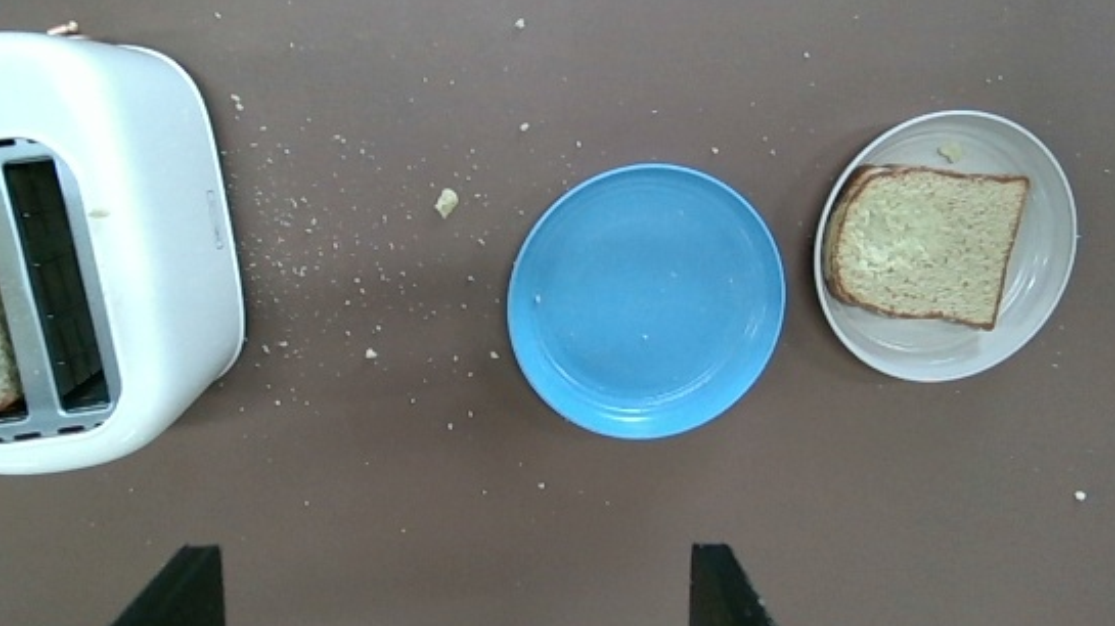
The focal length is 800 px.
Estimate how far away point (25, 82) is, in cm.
36.9
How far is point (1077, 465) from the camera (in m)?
0.630
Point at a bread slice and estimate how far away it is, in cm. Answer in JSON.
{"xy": [919, 242], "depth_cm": 56.6}
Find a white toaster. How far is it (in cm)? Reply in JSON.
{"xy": [78, 142], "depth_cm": 37.6}
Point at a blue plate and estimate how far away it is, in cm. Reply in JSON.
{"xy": [647, 293], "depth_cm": 57.3}
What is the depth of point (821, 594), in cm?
63.3
